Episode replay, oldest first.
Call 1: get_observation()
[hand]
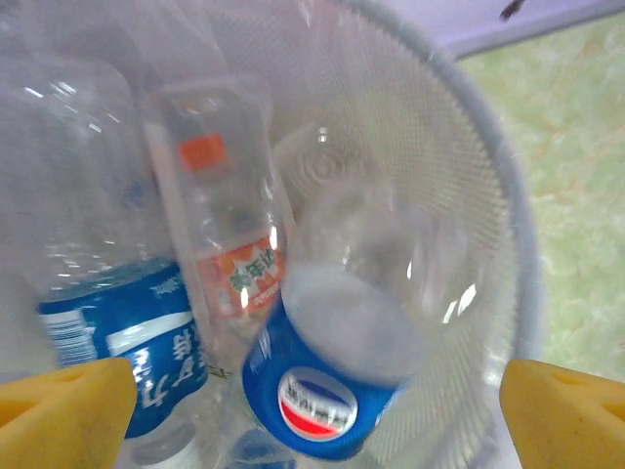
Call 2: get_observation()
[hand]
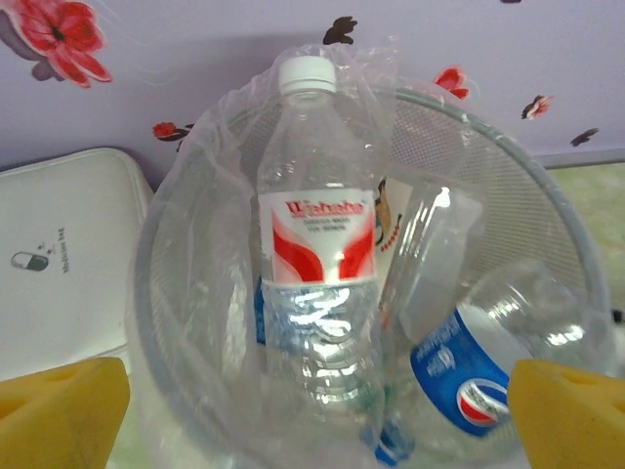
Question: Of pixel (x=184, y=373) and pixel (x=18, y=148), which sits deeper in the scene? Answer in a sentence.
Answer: Of pixel (x=184, y=373) and pixel (x=18, y=148), the one with the larger depth is pixel (x=18, y=148).

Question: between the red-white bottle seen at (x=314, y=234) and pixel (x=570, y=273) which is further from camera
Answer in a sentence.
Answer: Seen from the camera, of the red-white bottle seen at (x=314, y=234) and pixel (x=570, y=273) the further one is pixel (x=570, y=273).

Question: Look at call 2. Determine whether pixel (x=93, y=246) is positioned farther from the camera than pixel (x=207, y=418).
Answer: Yes.

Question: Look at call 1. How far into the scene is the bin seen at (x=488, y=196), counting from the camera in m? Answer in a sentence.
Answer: The bin seen at (x=488, y=196) sits 0.148 metres from the camera.

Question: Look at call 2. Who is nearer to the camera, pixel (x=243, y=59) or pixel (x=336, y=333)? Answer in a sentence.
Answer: From the camera's viewpoint, the closer of pixel (x=243, y=59) and pixel (x=336, y=333) is pixel (x=336, y=333).

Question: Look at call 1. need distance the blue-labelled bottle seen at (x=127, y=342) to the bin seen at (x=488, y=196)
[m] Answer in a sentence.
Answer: distance from the blue-labelled bottle seen at (x=127, y=342) to the bin seen at (x=488, y=196) is roughly 0.159 metres

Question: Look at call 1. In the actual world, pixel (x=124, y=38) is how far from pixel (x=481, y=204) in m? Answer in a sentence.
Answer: The Euclidean distance from pixel (x=124, y=38) to pixel (x=481, y=204) measures 0.222 metres.

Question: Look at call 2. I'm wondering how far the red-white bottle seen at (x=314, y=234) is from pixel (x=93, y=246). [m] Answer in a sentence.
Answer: Measured point to point, pixel (x=93, y=246) and the red-white bottle seen at (x=314, y=234) are 0.317 metres apart.

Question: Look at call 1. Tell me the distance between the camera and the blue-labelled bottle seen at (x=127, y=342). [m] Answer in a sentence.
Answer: Looking through the camera, the blue-labelled bottle seen at (x=127, y=342) is about 0.162 metres away.

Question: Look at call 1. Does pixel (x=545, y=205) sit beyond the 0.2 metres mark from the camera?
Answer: Yes.

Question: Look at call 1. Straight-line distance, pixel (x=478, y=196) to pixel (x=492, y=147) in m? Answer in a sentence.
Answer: A straight line from pixel (x=478, y=196) to pixel (x=492, y=147) would be 0.020 metres long.

